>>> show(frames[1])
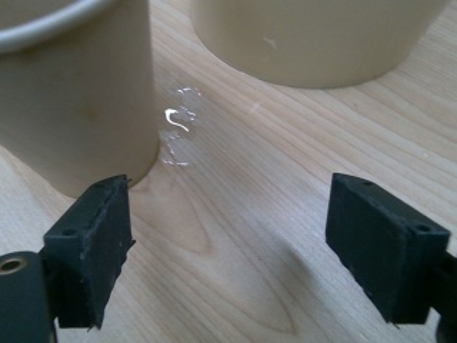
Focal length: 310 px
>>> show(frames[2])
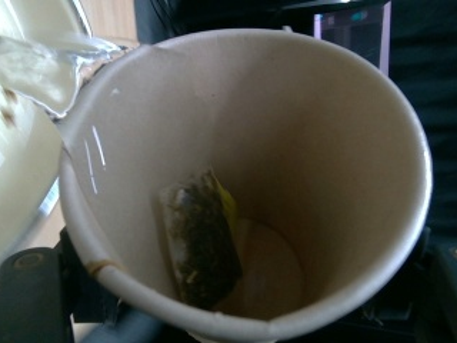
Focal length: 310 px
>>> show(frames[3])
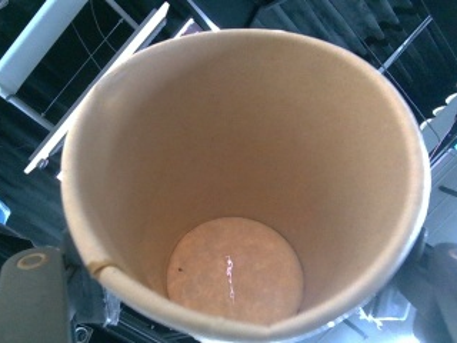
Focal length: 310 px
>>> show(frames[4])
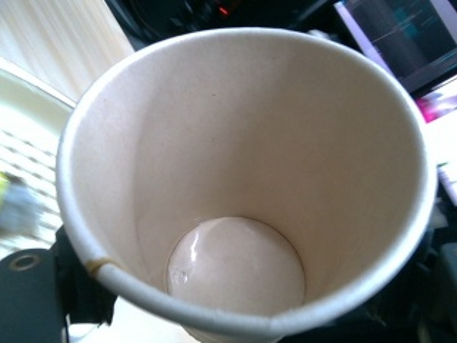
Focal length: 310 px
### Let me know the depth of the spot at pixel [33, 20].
Estimated at 36.2 cm.

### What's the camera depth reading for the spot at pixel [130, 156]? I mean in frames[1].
It's about 10.8 cm away.

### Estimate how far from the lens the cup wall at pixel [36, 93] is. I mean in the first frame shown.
That's 6.7 cm.

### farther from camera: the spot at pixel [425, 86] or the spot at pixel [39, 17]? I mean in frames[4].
The spot at pixel [425, 86] is farther.

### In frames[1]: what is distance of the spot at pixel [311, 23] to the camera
13.1 cm from the camera.

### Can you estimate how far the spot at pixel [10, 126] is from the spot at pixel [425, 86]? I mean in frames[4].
~193.8 cm

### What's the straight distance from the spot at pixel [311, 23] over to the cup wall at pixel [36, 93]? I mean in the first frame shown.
That's roughly 11.0 cm.

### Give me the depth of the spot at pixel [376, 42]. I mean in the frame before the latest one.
I'd estimate 207.3 cm.

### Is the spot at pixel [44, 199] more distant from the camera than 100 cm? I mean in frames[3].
yes

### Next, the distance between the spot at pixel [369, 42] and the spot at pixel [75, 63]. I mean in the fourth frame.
It's about 171.0 cm.

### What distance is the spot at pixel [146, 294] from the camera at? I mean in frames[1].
I'd say 10.8 cm.

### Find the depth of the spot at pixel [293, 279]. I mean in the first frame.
Close to 11.6 cm.

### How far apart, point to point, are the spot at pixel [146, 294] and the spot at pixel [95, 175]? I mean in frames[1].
Best guess: 4.6 cm.

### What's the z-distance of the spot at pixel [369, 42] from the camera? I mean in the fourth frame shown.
It's roughly 170.3 cm from the lens.

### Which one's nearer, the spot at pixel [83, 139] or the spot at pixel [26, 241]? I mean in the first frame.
The closer one is the spot at pixel [83, 139].

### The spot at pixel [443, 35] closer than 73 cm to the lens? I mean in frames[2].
no

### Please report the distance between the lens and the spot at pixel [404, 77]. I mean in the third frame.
Looks like 216.5 cm.

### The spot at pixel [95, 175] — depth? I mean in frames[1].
Roughly 10.1 cm.

